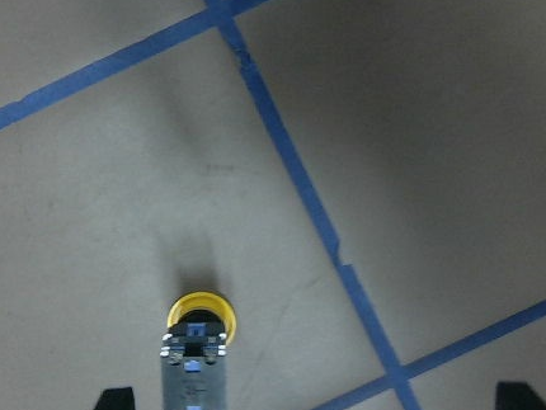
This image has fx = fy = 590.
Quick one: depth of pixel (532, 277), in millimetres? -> 361 millimetres
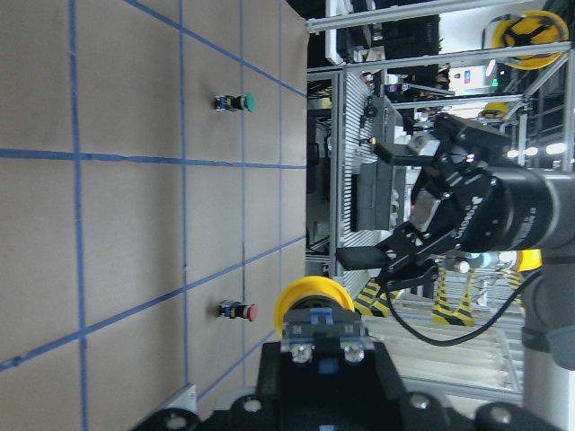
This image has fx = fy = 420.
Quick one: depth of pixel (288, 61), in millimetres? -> 1247 millimetres
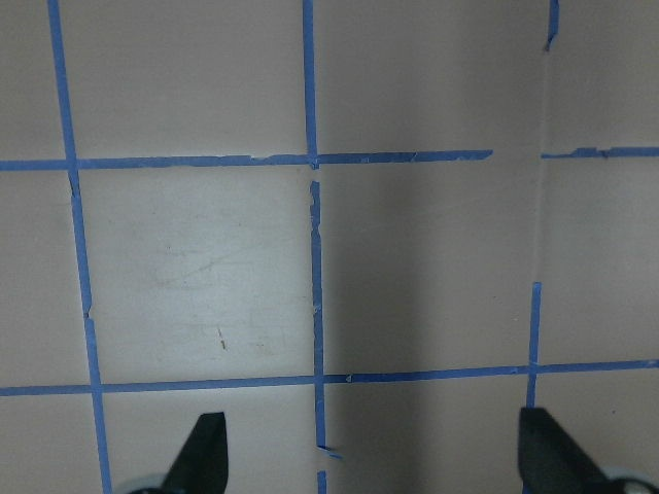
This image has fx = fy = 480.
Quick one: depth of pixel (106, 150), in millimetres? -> 477 millimetres
